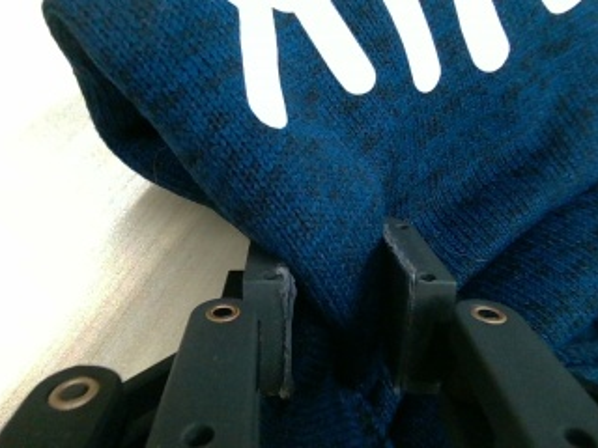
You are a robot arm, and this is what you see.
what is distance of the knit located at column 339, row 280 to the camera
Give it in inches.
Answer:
Estimated at 3.4 in.
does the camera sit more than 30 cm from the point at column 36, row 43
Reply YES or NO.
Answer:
NO
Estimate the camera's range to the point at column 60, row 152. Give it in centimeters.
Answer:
Its depth is about 11.5 cm.
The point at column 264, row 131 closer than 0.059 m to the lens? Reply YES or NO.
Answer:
NO
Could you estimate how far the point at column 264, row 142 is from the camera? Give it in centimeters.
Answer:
7.9 cm or so.
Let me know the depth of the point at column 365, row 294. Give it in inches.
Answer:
It's 3.6 in away.
